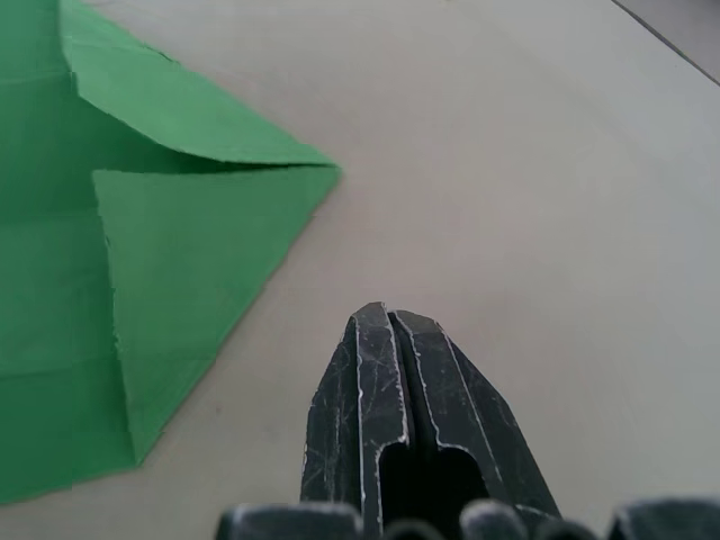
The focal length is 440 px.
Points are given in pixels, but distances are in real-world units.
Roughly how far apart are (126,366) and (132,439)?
1.9cm

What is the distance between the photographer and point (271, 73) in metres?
0.170

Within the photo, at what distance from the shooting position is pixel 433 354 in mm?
70

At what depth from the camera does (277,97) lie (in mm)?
165

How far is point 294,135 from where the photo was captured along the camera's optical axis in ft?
0.510

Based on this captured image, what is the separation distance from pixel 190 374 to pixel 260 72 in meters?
0.117

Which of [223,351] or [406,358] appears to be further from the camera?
[223,351]

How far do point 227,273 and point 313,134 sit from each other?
0.199 feet

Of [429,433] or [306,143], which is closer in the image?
[429,433]

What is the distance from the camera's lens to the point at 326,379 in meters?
0.072

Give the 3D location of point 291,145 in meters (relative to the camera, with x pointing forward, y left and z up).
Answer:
(0.151, 0.023, 0.042)

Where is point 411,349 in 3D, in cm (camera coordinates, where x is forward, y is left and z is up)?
(7.1, -0.8, -1.3)

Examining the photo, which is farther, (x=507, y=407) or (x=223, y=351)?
(x=223, y=351)

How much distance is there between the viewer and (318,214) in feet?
0.474

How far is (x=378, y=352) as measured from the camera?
0.071 meters

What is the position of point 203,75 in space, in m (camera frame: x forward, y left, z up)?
(0.165, 0.059, 0.072)

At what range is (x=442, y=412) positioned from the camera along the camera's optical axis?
0.200ft

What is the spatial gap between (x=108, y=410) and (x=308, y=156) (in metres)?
0.096

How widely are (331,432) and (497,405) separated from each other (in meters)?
0.025

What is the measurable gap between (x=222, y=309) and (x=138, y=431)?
0.038 m

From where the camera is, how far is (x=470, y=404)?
6.3 centimetres
